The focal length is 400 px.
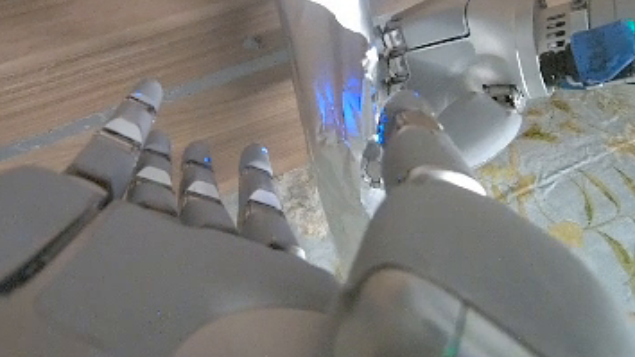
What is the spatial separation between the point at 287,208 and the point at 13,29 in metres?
0.409

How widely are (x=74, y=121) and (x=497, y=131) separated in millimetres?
326

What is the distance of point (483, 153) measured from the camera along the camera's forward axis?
0.278 meters

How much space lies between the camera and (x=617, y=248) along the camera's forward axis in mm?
562

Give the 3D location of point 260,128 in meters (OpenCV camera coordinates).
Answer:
(-0.070, -0.057, 0.472)

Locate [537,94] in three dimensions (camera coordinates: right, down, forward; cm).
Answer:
(13.7, -5.1, 27.6)

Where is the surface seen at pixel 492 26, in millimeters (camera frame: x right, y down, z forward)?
(110, -92, 270)

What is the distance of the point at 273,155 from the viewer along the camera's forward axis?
0.544 m

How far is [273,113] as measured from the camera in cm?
45.7

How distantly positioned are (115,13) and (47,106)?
10.0 cm

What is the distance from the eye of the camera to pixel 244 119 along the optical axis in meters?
0.438

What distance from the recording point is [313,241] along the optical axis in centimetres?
56.2

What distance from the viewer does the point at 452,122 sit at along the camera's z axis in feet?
0.925

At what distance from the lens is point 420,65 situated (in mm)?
302

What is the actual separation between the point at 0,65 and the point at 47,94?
41 mm

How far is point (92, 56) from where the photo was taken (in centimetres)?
27.0

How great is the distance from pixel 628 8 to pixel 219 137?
1.145ft

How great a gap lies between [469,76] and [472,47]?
19mm
